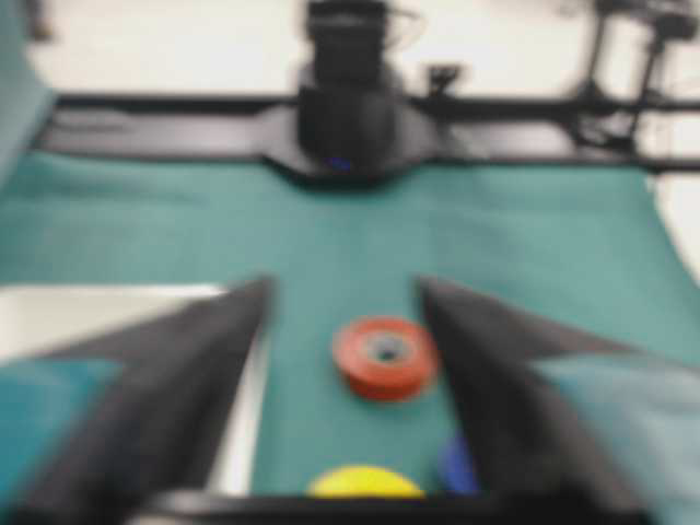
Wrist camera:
Q: I'm wondering how far the spot at pixel <188, 202> is from the red roll at <385, 373>. A rough figure will do. Spell it out.
A: Three hundred twenty-eight millimetres.
